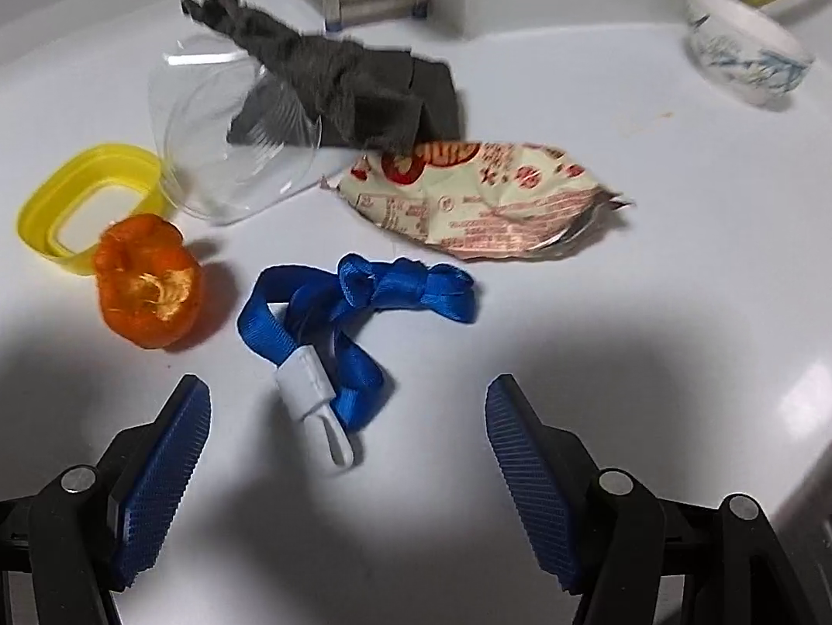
(1) Which lies at the greater depth: the fuzzy grey cloth at 377,99 or the crinkled snack wrapper at 471,201?
Solution: the crinkled snack wrapper
(2) is the crinkled snack wrapper at 471,201 over 9cm wide
Solution: nope
(3) Can you measure the blue lanyard at 326,302 to the crinkled snack wrapper at 471,201?
Solution: 7cm
(4) camera to the blue lanyard at 326,302 distance pls
Solution: 16cm
